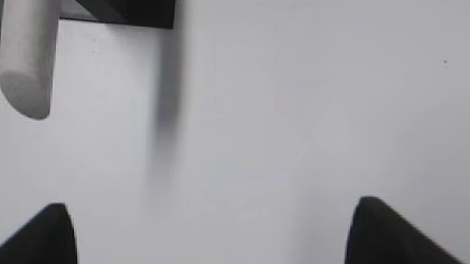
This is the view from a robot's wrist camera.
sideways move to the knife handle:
left: 7.0 cm
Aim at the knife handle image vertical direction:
up
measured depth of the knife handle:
22.2 cm
